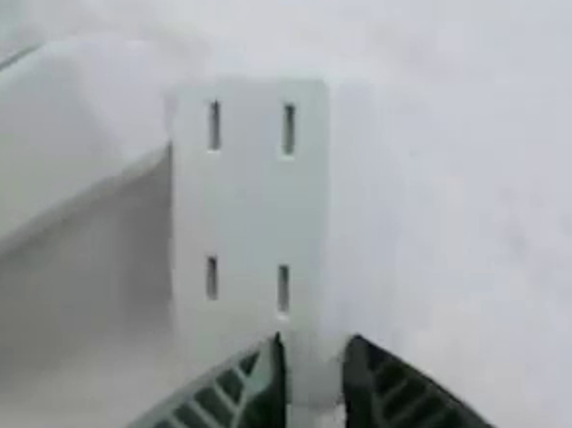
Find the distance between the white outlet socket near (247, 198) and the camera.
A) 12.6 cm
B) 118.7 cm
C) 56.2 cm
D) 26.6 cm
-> A
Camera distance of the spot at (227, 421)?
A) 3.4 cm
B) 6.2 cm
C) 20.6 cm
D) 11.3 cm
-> D
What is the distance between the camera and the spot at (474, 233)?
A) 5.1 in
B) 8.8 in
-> A
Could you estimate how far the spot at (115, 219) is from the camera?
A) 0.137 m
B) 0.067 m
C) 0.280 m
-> A
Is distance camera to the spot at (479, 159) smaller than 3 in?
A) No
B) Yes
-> A
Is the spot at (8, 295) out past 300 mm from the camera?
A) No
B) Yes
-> A
